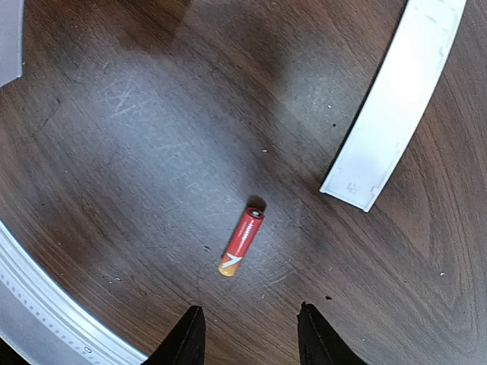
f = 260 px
If the camera pans right, does the thin white cover strip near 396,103 leave the frame later or earlier than whatever is at the centre right now?
Later
If someone meant to list the thin white cover strip and the red-orange battery near 249,224 from right to left but mistakenly went left to right, which would they name first, the red-orange battery near 249,224 or the thin white cover strip?
The red-orange battery
If you slide a card upward over the picture from the bottom, which of the red-orange battery near 249,224 or the thin white cover strip disappears sooner?
The red-orange battery
